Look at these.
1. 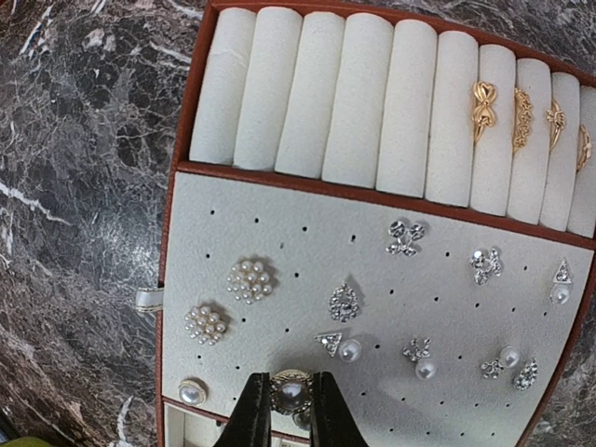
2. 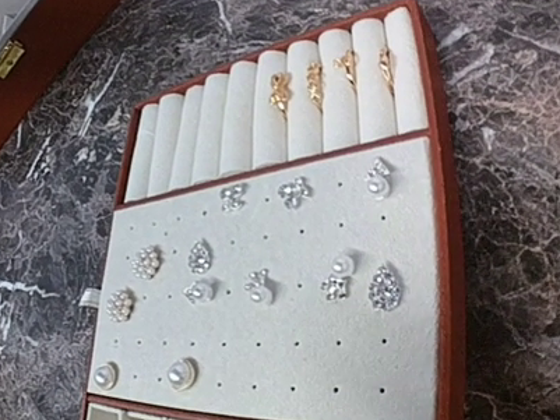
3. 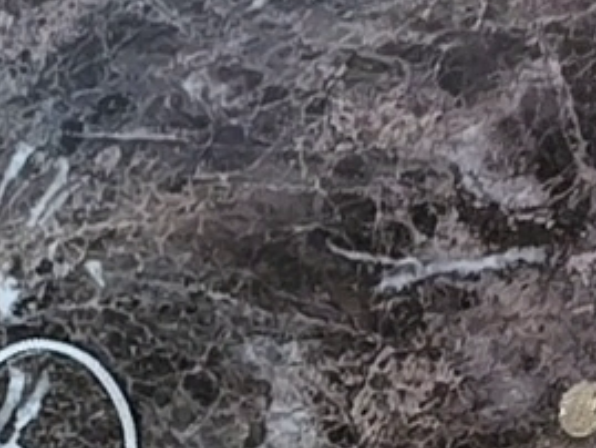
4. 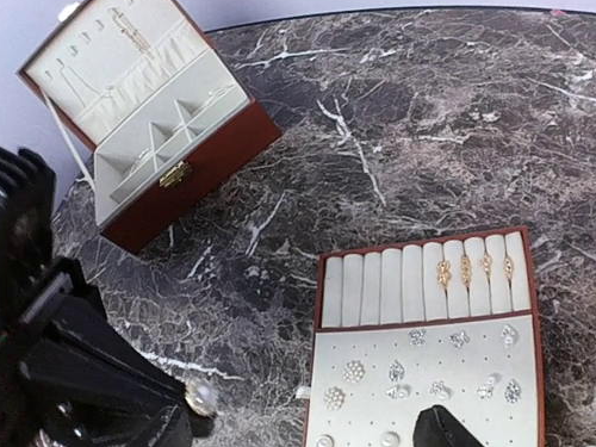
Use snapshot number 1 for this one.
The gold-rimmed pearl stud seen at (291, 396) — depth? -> about 8.1 cm
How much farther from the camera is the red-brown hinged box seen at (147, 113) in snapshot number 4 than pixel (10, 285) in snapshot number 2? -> 22.3 cm
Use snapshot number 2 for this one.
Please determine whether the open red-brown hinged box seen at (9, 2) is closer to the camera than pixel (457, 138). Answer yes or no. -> no
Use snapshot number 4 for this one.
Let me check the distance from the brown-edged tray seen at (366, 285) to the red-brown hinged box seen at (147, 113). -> about 40.3 cm
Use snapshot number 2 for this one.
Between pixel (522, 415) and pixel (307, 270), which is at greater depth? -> pixel (307, 270)
